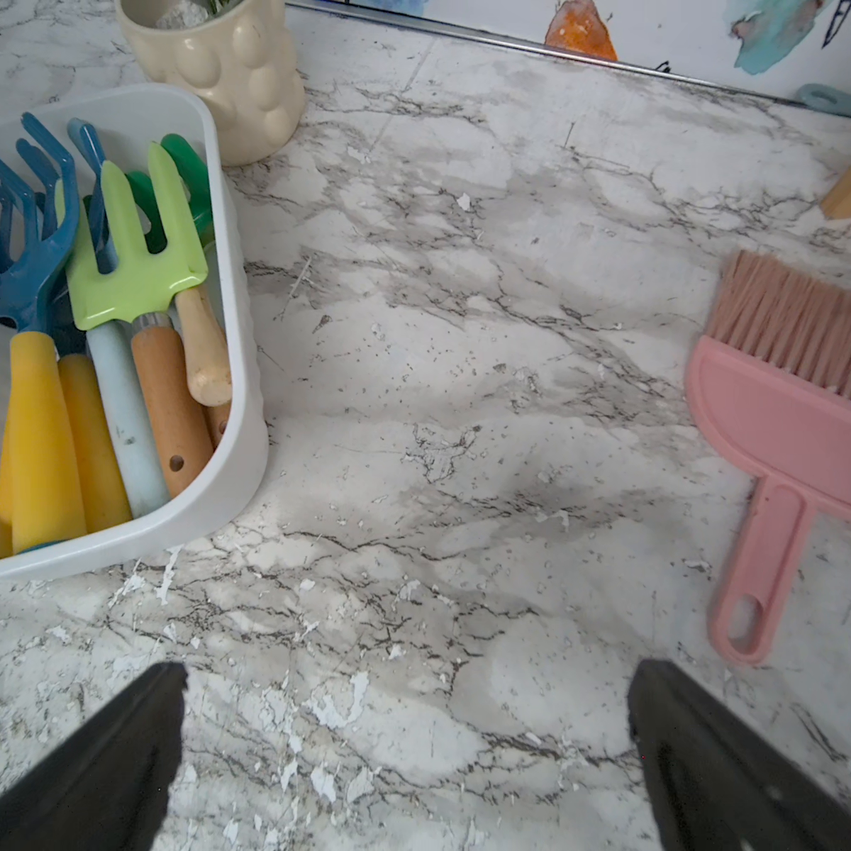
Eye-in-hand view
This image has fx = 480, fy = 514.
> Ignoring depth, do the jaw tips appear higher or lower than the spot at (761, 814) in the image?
Higher
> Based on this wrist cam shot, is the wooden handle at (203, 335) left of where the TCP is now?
Yes
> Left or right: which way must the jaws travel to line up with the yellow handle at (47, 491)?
Left
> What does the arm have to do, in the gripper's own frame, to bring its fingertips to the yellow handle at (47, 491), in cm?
Left 14.5 centimetres; down 2.3 centimetres; forward 9.9 centimetres
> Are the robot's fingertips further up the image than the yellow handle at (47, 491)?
No
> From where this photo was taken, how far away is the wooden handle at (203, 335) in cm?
21.3 centimetres
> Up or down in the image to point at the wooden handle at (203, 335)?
Up
